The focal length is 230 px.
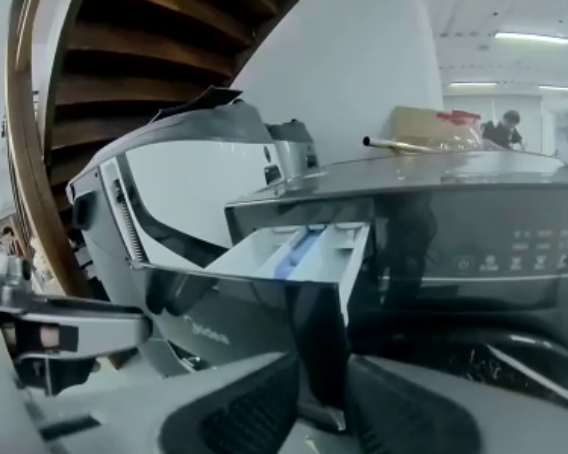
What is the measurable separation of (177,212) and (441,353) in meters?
0.563

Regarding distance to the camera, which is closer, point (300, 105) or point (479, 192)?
point (479, 192)

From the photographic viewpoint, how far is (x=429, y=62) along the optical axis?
3.899ft

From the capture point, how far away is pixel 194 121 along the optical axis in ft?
1.680

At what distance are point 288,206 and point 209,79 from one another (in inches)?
65.97

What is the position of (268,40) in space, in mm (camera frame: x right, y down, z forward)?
(-150, -1286, 1374)

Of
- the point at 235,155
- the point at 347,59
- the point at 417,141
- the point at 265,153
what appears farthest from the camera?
the point at 347,59

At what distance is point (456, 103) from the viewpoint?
3.325 meters

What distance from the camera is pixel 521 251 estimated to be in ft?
0.463

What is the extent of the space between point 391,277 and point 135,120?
68.90 inches

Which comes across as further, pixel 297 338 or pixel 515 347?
pixel 515 347

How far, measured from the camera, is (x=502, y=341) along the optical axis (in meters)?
0.143

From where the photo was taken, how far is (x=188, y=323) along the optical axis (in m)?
0.141

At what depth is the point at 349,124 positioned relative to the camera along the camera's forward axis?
1.448 metres

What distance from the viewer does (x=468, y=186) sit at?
15.8 cm

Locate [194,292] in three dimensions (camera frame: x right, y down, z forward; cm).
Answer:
(-5.3, 3.8, 13.1)

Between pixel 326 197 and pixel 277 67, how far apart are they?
160.6 cm

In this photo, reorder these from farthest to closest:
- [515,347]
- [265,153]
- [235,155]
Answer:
1. [265,153]
2. [235,155]
3. [515,347]

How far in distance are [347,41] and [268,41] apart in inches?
20.85

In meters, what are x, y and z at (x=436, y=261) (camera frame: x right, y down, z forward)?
(0.145, 0.031, 0.185)

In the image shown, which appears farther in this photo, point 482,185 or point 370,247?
point 370,247

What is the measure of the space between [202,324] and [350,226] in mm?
165

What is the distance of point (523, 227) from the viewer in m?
0.138
